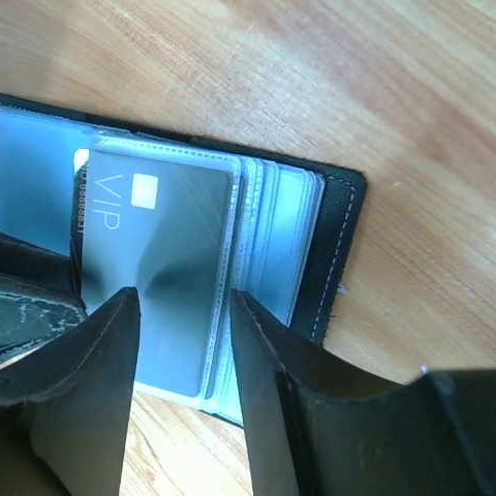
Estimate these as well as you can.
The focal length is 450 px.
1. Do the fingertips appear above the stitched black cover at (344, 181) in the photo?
No.
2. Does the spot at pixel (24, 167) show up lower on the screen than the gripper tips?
No.
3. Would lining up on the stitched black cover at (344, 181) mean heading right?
Yes.
